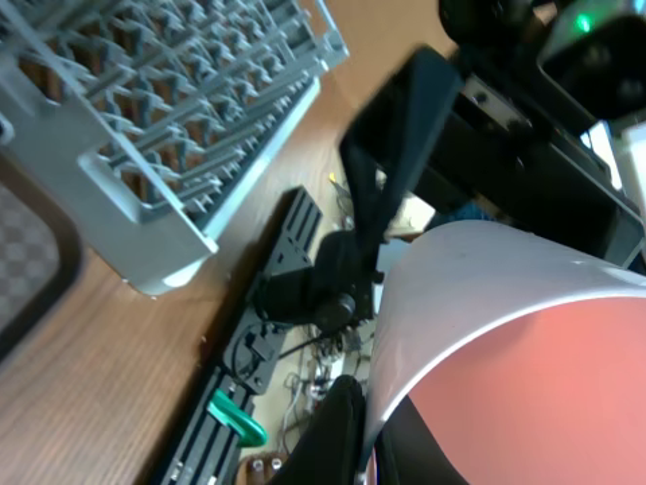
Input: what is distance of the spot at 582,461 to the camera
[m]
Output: 0.120 metres
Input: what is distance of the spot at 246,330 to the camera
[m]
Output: 0.463 metres
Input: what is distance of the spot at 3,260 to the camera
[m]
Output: 0.320 metres
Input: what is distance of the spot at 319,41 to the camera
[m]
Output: 0.720 metres
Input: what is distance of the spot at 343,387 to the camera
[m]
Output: 0.086 metres
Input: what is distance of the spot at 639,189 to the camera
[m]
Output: 0.263 metres
